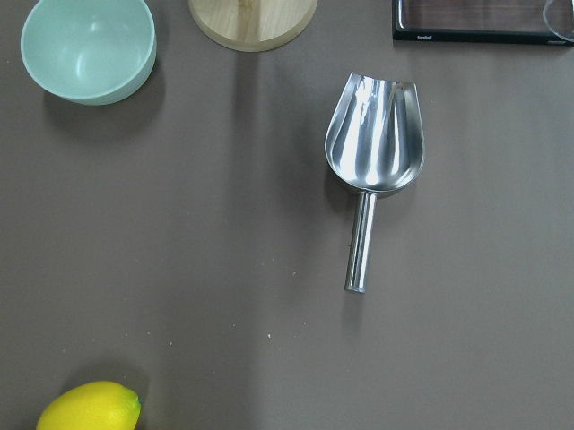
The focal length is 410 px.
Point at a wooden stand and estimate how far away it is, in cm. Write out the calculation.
Location: (249, 26)
Opposite edges: (198, 25), (306, 25)
Apparent span = 306 - 198 = 108 px
Physical span: about 12.1 cm
Distance from the camera = focal length * physical span / apparent span = 410 * 12.1 / 108 = 45.9 cm
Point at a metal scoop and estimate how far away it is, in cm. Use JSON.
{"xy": [373, 142], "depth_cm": 42.3}
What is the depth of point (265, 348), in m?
0.406
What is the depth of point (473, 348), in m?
0.403
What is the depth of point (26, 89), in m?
0.463
